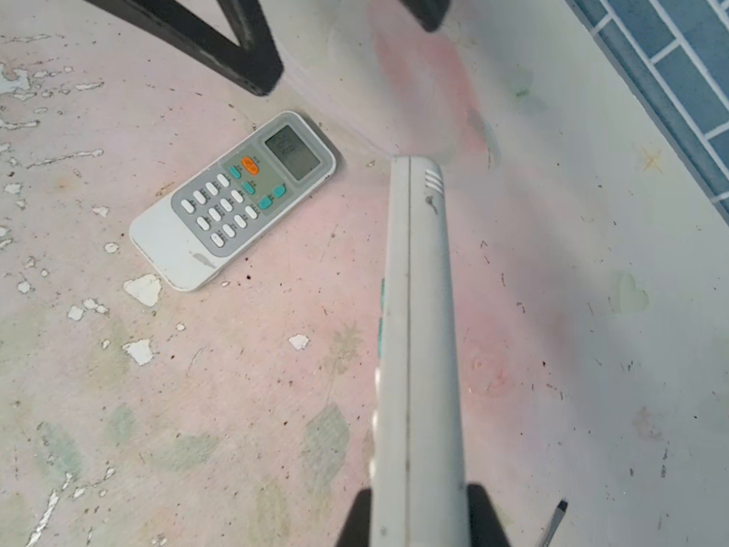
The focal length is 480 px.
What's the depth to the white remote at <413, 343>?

About 91 millimeters.

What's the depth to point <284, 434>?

About 325 millimeters.

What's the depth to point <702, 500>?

About 391 millimeters.

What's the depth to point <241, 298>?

About 334 millimeters.

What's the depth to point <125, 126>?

About 338 millimeters.

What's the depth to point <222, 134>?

About 352 millimeters.

